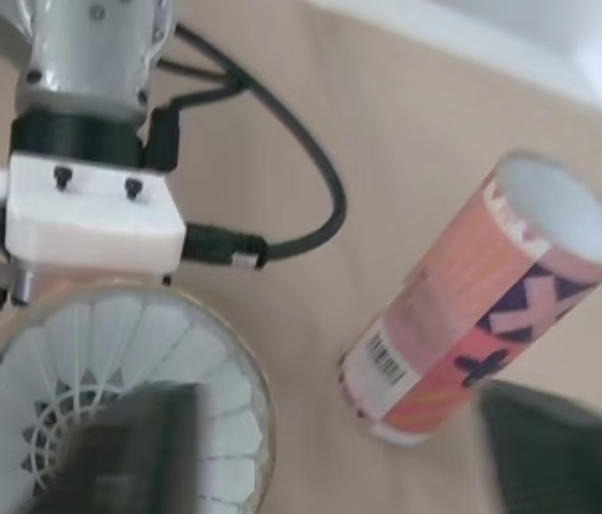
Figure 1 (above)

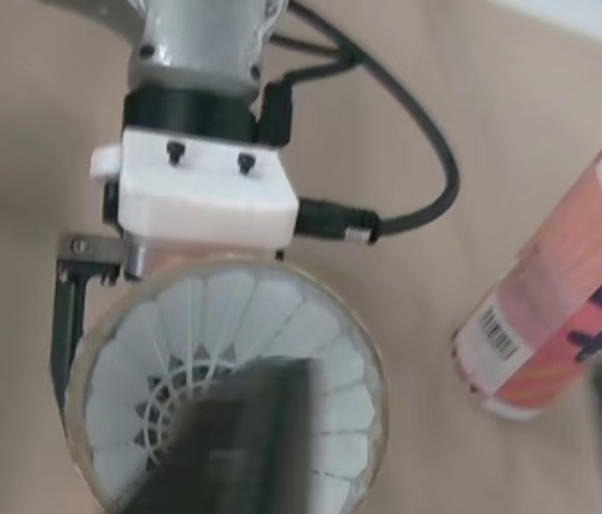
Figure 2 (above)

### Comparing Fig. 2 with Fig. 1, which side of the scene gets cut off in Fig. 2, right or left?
right

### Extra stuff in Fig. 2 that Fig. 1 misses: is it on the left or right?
left

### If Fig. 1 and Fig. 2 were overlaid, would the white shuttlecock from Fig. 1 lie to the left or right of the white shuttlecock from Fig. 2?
left

